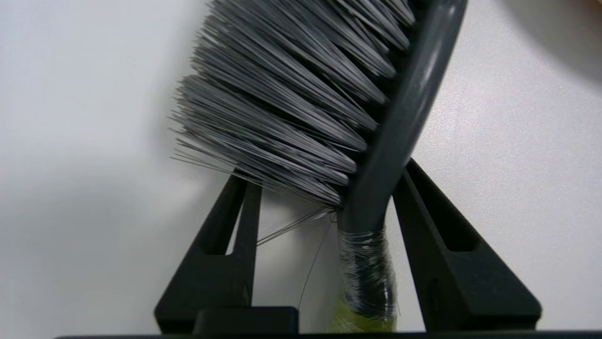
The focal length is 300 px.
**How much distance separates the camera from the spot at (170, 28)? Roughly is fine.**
5 inches

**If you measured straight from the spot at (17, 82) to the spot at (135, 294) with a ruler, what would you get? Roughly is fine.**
4 inches

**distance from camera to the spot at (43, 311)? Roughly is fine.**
5 inches

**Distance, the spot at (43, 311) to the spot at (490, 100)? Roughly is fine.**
9 inches

